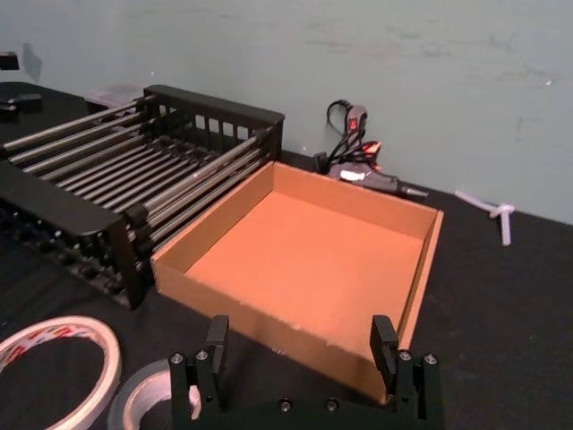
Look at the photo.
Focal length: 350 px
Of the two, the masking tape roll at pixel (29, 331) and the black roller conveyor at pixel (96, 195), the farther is the black roller conveyor.
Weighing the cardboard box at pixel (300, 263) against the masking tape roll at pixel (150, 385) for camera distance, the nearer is the masking tape roll.
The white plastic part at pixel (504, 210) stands 2.4 cm high.
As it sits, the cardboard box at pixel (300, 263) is 3.8 cm tall.
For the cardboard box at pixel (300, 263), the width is 20.1 cm.
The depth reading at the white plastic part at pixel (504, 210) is 39.7 cm.
